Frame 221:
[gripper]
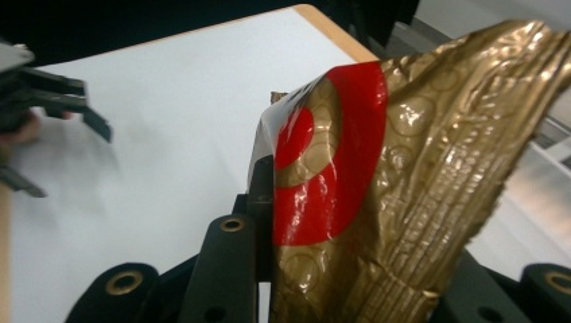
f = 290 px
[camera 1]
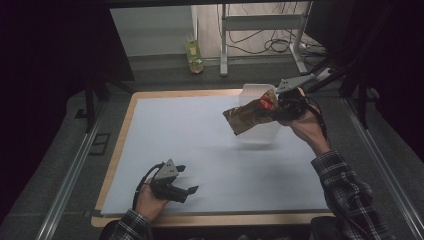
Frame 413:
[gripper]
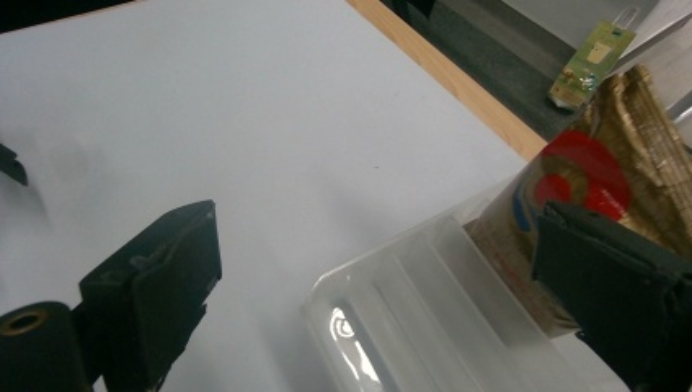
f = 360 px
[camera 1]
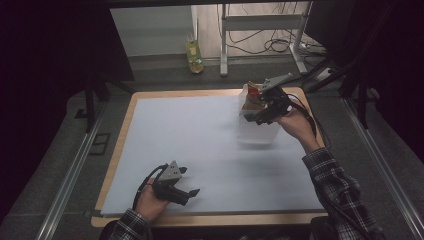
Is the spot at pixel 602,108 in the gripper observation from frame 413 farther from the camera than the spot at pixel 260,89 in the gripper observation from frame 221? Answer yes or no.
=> No
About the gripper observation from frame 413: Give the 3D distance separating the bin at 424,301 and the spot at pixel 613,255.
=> 21.0 centimetres
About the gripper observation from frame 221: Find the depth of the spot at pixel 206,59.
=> 47.8 centimetres
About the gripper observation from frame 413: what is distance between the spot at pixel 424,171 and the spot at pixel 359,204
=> 7.3 centimetres
